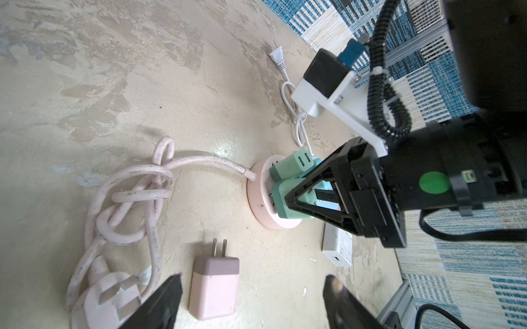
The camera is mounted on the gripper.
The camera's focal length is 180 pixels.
Prompt: If a fog effect that thickens with distance were added to this image, which of the pink charger or the plug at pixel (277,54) would look more washed out?
A) the plug
B) the pink charger
Response: A)

Prompt: If the camera faces along -z, as in OpenGL, which would have the smaller z coordinate, the plug or the pink charger?
A) the pink charger
B) the plug
Response: B)

